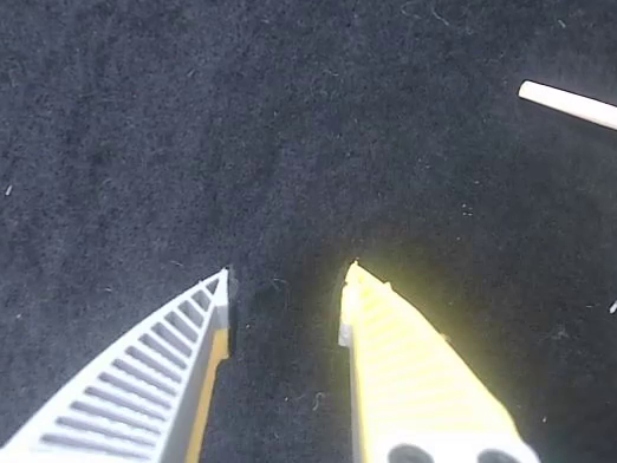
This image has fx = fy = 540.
How far away does the spot at (49, 2) sit from the point where this was shot? About 147 mm
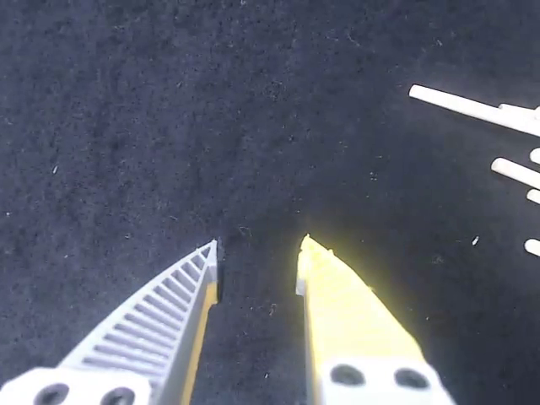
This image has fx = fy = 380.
How far away does the spot at (180, 309) sit from the point where this was shot? About 96 mm
